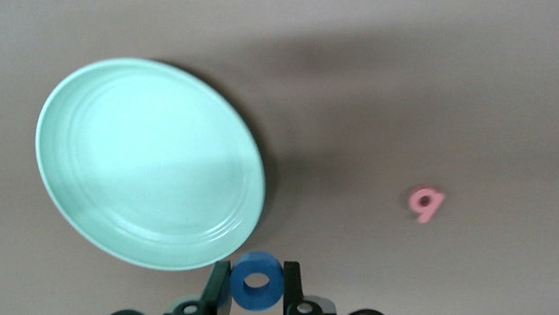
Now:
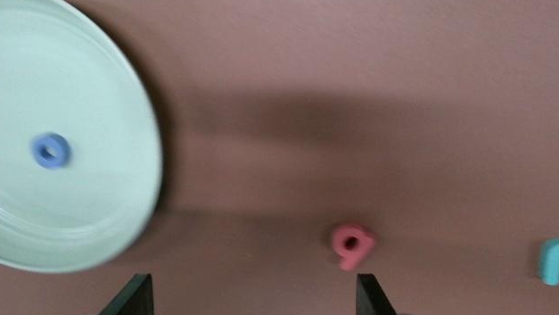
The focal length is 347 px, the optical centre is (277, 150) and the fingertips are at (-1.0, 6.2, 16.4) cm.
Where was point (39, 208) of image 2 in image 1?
[170, 221]
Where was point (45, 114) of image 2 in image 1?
[160, 149]
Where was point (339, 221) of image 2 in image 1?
[411, 185]
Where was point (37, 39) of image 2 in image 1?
[143, 94]
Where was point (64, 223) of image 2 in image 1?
[193, 230]
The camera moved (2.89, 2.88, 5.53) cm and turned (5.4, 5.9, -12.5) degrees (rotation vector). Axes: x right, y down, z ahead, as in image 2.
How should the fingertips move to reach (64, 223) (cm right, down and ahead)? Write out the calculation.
Match in image 1: (193, 230)
Lens distortion: small
With the camera's turn undone = (193, 230) rotated by (-5.4, -5.9, 12.5) degrees = (132, 243)
Disparity in x = 132 - 64 = 68 px
Pixels from centre = 132 - 277 = -145 px
Depth = (focal length × move right - pixels from centre × move ahead) / disparity = (347 × 2.89 - (-145) × 5.53) / 68 = (1002.83 - (-801.85)) / 68 = 1804.68 / 68 = 26.5 cm
Right of the camera ≈ -16.5 cm
Down from the camera ≈ 5.7 cm
From the fingertips = (right, down, depth) - fingertips = (-16.5, 5.7, 26.5) - (-1.0, 6.2, 16.4) = (-15.5, -0.5, 10.1) cm
Is that point where the fingertips would close? no
